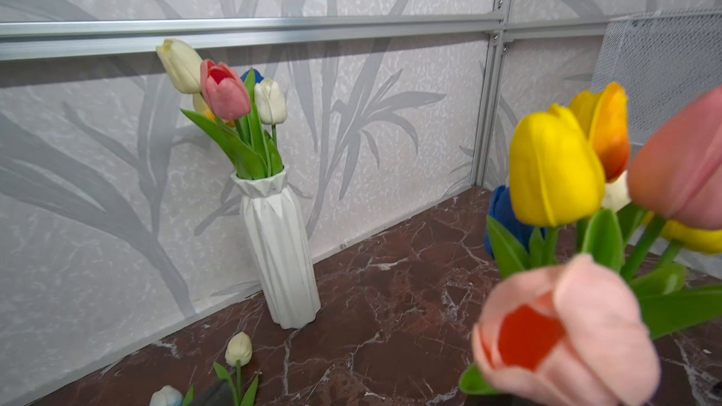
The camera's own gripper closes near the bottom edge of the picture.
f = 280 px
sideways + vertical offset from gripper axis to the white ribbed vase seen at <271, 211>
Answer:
12.5 centimetres left; 5.1 centimetres down
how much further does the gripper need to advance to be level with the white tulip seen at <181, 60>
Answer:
22.8 centimetres
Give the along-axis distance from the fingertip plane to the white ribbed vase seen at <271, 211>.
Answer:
27.3 centimetres
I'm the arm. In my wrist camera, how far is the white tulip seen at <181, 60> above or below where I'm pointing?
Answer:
10.3 centimetres up
